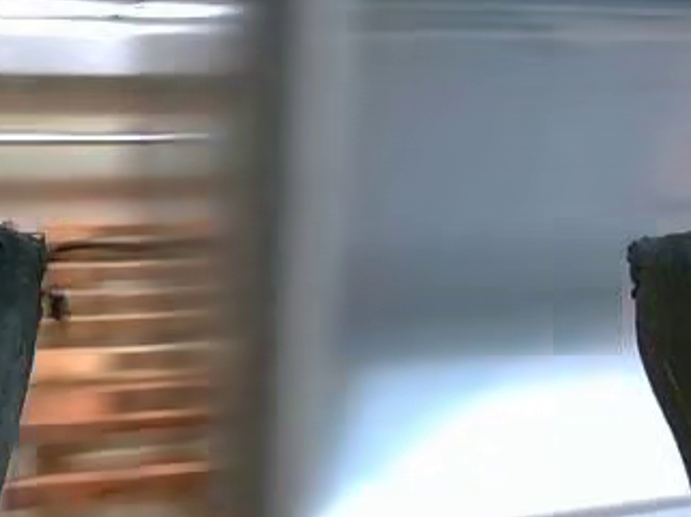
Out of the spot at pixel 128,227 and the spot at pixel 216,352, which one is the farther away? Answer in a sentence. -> It would be the spot at pixel 128,227.
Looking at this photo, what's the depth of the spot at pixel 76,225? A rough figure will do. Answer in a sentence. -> It's 27in away.
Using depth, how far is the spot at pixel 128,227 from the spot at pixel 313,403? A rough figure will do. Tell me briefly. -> Around 16in, point to point.
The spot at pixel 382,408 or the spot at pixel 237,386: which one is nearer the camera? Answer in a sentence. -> Pretty sure it's the spot at pixel 237,386.
